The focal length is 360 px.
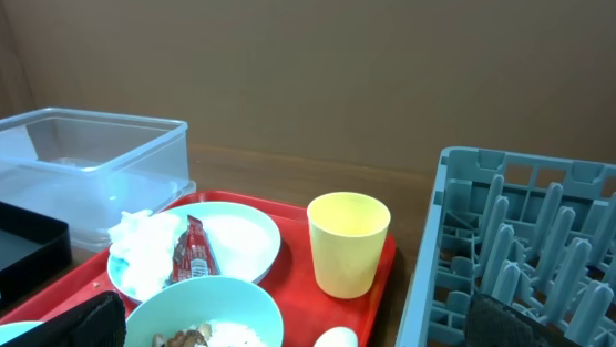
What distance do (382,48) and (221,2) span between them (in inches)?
11.42

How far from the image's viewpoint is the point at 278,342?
0.261 metres

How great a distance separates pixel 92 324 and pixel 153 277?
289 millimetres

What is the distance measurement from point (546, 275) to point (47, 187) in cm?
55.4

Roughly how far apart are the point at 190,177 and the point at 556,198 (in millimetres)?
508

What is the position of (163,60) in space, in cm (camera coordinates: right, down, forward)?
(-28.7, -22.4, 70.2)

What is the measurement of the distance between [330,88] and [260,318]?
426 millimetres

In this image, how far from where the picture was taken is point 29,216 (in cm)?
41.7

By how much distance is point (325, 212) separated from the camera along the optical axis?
360 millimetres

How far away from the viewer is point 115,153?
60.3cm

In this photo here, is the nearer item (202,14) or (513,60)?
(513,60)

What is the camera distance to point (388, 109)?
1.969 feet

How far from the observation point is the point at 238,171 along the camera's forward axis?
625 millimetres

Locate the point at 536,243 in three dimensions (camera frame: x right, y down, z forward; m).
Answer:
(0.250, 0.076, 0.398)

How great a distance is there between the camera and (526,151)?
560mm

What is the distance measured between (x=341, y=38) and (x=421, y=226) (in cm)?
31.9

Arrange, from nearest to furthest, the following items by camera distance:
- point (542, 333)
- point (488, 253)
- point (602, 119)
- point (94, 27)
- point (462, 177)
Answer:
1. point (542, 333)
2. point (488, 253)
3. point (462, 177)
4. point (602, 119)
5. point (94, 27)

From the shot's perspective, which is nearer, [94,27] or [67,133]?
[67,133]

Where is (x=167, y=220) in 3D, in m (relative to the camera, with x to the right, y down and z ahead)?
(-0.145, 0.048, 0.364)

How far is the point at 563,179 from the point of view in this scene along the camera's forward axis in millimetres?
418

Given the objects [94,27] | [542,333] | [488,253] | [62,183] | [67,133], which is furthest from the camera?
[94,27]

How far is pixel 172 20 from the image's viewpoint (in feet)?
2.170

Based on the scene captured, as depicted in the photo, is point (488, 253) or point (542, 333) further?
point (488, 253)
